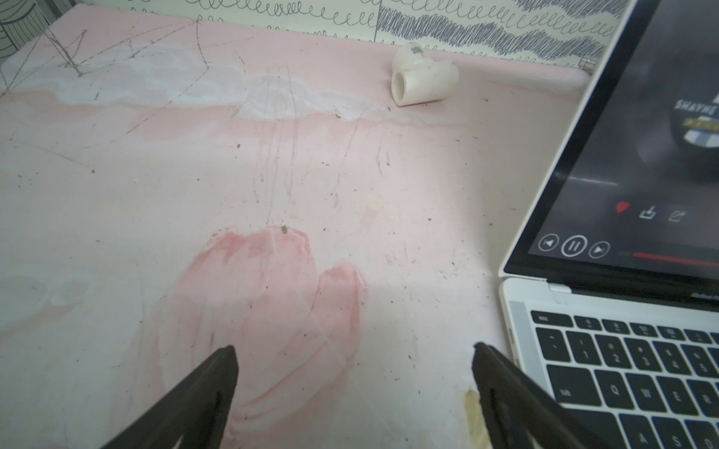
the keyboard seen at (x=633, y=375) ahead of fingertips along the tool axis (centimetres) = 2.6
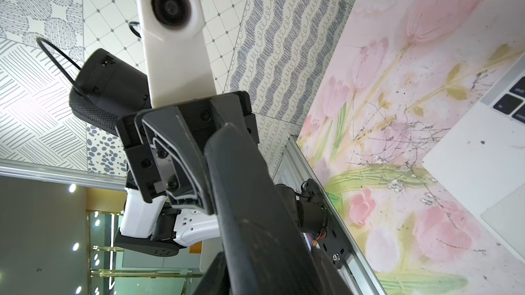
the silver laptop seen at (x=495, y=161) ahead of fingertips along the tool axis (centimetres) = 12.6
